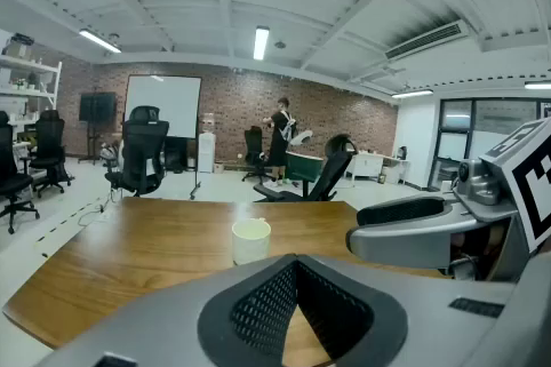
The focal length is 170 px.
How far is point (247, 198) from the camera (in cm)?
265.7
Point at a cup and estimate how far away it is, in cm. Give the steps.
Location: (250, 240)
Edges: (232, 241), (270, 241)
Apparent size = 270 − 232 = 38 px
True size ≈ 8.2 cm
Distance = focal length × true size / apparent size = 170 × 8.2 / 38 = 36.7 cm
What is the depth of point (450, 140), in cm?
416.1
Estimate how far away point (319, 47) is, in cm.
306.2
